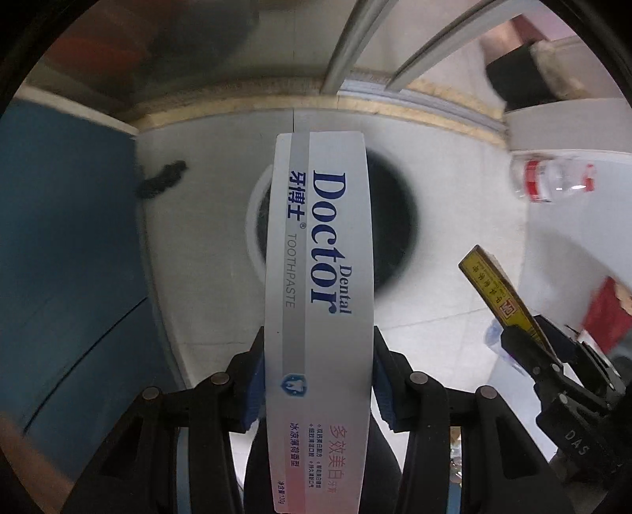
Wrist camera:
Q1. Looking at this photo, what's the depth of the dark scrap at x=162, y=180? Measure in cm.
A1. 46.4

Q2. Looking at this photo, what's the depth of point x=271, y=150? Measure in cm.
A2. 50.0

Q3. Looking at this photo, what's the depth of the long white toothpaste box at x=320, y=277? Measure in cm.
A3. 10.2

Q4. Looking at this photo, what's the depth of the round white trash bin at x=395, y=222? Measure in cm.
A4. 59.5

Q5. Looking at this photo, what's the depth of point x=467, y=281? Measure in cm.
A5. 68.9

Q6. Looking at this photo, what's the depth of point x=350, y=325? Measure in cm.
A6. 9.8

